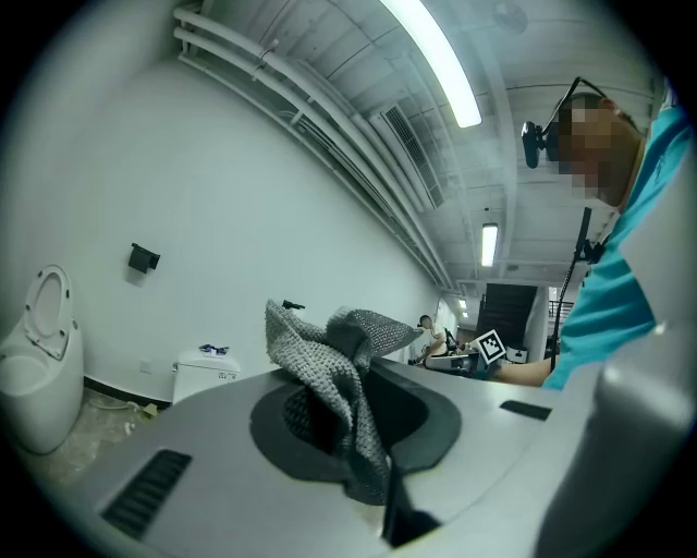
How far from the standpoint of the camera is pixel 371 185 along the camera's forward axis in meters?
1.68

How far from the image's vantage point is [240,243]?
1.04 metres

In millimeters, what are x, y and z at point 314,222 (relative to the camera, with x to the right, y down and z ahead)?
(-303, -520, 1465)

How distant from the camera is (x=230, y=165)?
35.51 inches

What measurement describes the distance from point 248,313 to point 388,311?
1921mm

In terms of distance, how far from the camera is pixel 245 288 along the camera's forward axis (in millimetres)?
1083

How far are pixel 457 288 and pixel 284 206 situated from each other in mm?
4328

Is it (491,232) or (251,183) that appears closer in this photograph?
(251,183)

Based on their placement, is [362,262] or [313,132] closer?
[313,132]

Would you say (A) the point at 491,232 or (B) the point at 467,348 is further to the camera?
(A) the point at 491,232

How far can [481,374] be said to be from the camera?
274 mm

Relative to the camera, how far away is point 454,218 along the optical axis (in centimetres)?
203.7

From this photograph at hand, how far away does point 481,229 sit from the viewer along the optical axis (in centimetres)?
200.3

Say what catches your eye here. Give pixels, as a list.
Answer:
- bunched grey cloth (326, 371)

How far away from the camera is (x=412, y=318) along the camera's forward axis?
313.8cm

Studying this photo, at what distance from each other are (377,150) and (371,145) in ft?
0.26

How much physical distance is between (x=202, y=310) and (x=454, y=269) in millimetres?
4174

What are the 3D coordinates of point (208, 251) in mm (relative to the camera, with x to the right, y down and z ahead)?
(-908, -182, 887)
